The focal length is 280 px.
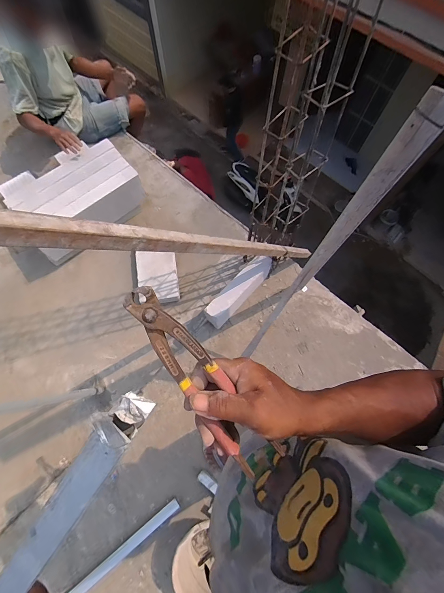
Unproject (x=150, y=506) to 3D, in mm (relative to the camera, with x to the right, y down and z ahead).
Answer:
(-294, 863, 1141)

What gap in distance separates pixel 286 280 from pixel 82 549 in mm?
1483

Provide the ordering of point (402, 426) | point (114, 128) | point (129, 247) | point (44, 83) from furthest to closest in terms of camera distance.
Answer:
point (114, 128) > point (44, 83) > point (129, 247) > point (402, 426)

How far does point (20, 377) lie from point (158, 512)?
94.8 cm

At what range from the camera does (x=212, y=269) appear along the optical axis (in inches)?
62.41

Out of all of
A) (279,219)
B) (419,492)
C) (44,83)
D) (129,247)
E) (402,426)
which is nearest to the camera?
(419,492)

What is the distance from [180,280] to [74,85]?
137.2 centimetres

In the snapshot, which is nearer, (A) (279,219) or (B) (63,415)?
(A) (279,219)

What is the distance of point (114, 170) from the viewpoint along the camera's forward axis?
1.440m

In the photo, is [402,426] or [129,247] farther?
[129,247]

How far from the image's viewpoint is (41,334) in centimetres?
146.7

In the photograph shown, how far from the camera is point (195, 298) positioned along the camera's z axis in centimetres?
154.7

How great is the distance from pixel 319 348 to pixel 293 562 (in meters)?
1.219

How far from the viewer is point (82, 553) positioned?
1123 millimetres

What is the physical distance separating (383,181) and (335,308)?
0.859m

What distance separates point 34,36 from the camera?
4.582 feet

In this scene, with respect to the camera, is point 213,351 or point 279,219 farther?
point 213,351

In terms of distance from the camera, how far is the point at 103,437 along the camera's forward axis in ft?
0.687

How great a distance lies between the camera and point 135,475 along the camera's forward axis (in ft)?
3.819

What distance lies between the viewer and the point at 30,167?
1823 mm

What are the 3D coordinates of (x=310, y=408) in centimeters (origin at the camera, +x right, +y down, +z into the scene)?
(8.6, 10.8, 26.9)

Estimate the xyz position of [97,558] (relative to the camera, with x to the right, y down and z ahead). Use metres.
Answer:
(-0.503, 1.056, 1.120)

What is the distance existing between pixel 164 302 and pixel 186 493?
34.76 inches
